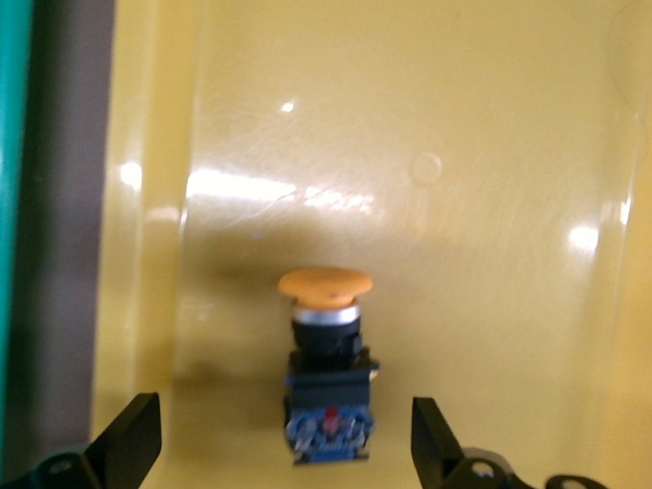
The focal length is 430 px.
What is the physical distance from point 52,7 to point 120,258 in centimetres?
10.9

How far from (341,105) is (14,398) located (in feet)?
0.63

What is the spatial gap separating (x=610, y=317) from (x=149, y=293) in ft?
0.75

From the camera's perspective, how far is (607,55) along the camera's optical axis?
0.706 feet

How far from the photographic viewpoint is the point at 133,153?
0.17 metres

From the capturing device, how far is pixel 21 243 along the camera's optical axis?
181 millimetres

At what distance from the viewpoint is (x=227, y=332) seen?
0.646ft

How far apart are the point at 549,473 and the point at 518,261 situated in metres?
0.12

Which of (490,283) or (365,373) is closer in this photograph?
(365,373)

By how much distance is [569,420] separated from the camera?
0.23m

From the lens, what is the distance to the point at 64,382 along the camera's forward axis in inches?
7.37

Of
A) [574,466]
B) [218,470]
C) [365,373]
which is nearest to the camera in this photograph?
[365,373]

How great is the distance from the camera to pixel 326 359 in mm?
179

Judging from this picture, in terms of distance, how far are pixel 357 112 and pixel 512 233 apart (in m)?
0.10

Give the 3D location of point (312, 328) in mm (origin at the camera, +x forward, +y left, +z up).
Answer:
(177, 6, -35)

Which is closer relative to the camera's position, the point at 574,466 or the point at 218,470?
the point at 218,470

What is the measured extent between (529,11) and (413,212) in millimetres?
112

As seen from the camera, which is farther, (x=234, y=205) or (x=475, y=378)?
(x=475, y=378)

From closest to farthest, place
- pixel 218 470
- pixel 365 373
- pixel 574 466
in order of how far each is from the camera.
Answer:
pixel 365 373
pixel 218 470
pixel 574 466

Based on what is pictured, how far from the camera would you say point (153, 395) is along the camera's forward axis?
14.4cm

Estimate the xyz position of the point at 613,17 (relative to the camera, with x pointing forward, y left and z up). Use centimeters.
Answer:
(21.5, -14.2, 11.2)

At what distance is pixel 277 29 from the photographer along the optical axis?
0.19m

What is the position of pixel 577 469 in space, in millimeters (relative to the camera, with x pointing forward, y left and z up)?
(228, -134, -120)
